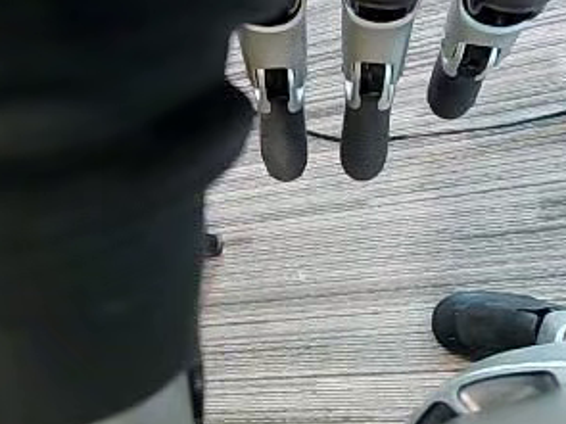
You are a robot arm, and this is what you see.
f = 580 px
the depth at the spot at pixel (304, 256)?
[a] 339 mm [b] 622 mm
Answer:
b
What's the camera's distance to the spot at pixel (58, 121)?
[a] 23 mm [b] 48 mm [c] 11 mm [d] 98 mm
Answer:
b
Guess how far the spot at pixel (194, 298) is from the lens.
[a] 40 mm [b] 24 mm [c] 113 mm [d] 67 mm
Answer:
d
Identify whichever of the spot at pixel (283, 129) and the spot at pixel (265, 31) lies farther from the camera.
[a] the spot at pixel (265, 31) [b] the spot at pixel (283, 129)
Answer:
b
